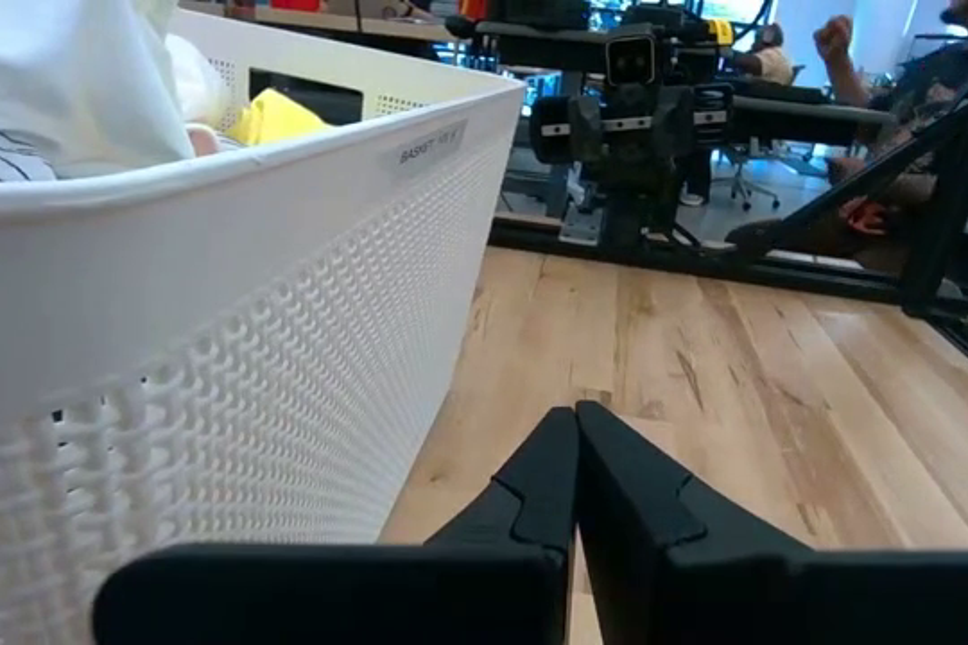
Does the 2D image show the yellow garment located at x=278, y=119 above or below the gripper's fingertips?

above

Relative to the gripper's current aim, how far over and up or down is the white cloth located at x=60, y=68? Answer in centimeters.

15.2 cm left and 7.0 cm up

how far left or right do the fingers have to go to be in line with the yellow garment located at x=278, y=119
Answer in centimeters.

16.1 cm left

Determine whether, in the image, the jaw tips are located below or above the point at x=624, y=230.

below

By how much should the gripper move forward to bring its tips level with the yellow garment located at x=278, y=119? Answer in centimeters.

27.2 cm

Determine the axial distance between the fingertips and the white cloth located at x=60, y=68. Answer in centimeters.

9.4 cm

